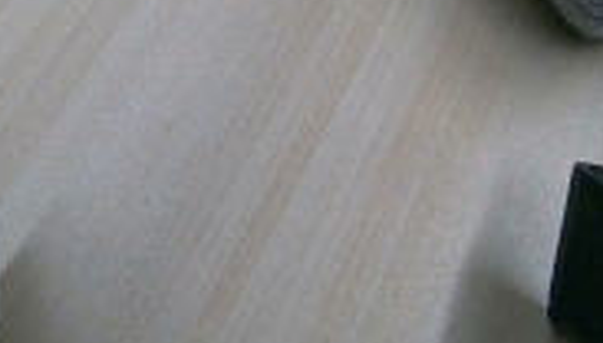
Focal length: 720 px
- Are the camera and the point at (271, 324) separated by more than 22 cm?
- No.
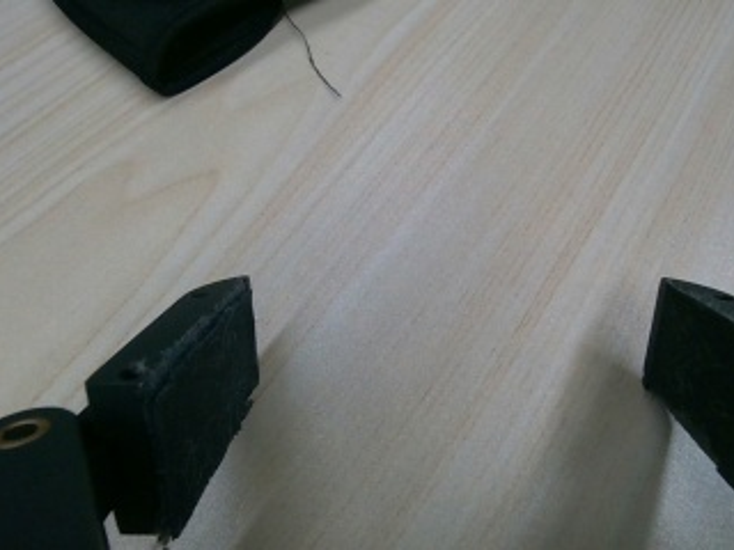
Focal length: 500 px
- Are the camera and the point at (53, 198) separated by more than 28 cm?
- No.
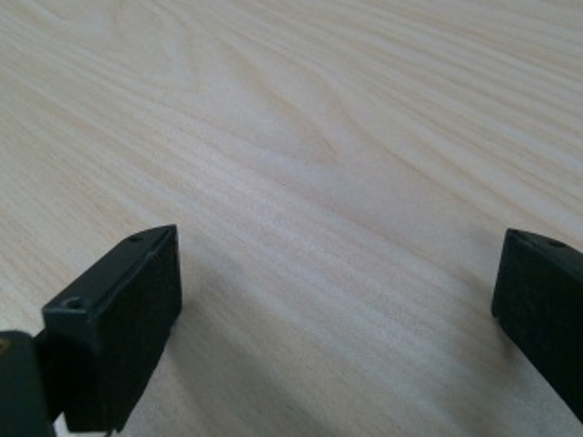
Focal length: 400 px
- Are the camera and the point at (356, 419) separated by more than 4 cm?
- Yes.
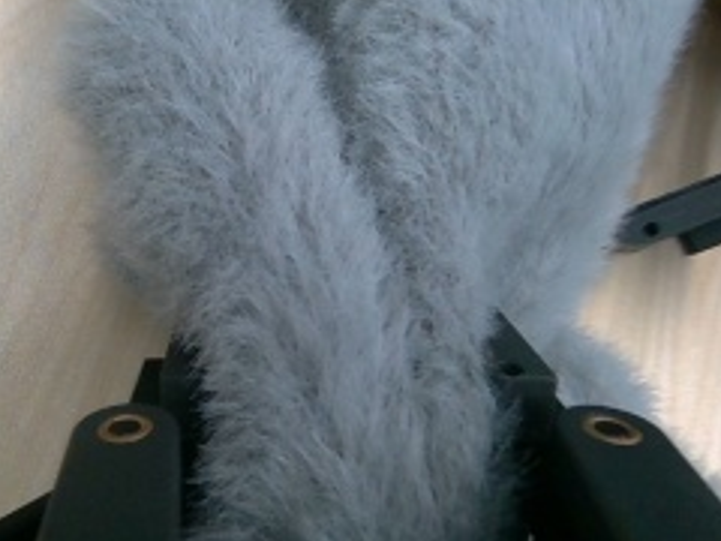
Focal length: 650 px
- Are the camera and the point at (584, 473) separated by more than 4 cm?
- Yes.
